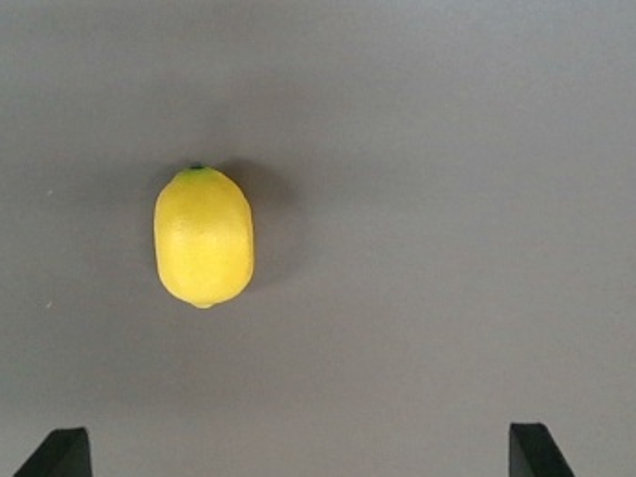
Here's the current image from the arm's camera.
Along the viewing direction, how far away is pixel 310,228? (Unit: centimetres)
roughly 48.0 centimetres
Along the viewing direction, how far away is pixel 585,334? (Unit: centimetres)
roughly 49.9 centimetres
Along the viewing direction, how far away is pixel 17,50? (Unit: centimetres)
roughly 44.5 centimetres
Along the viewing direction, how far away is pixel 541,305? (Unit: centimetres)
roughly 49.2 centimetres
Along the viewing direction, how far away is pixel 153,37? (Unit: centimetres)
roughly 43.8 centimetres
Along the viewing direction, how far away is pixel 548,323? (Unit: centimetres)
roughly 49.7 centimetres
